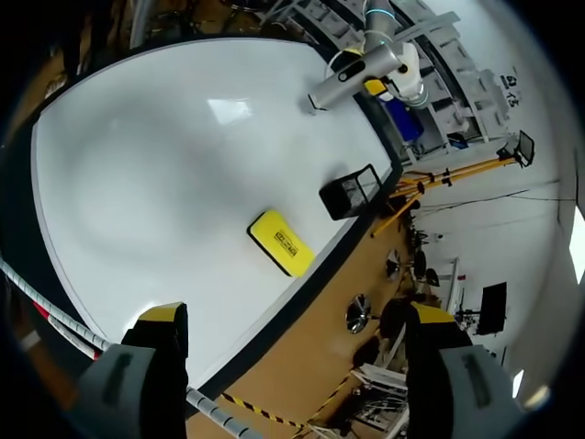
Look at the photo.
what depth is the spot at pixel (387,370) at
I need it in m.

1.17

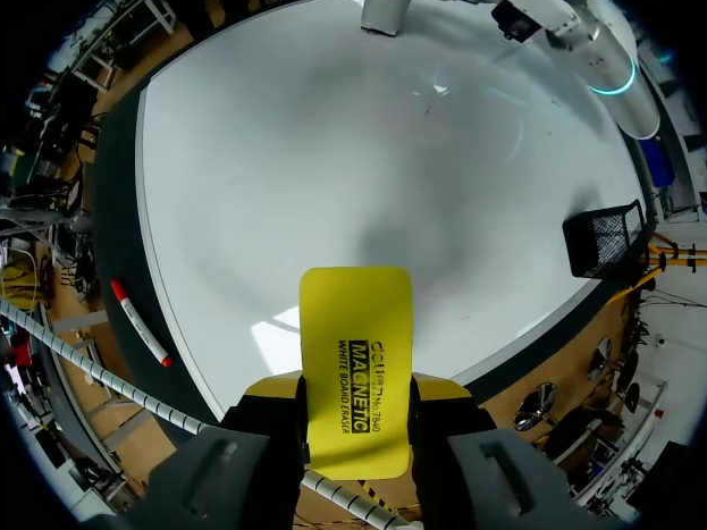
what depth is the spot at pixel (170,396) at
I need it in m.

0.21

